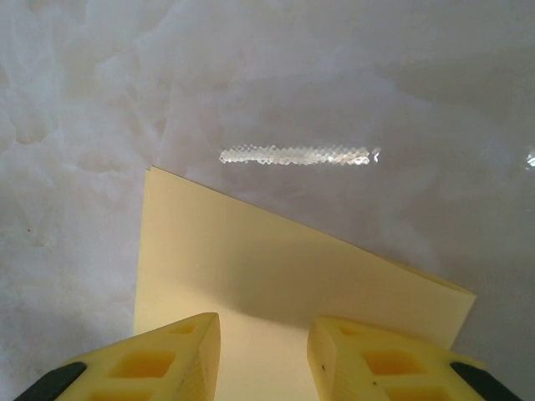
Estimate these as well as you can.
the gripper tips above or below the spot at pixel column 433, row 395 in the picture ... above
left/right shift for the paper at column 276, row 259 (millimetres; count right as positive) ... +2
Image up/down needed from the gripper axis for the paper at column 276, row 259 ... up
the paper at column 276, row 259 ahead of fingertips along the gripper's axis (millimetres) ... 6
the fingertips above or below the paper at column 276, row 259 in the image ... below
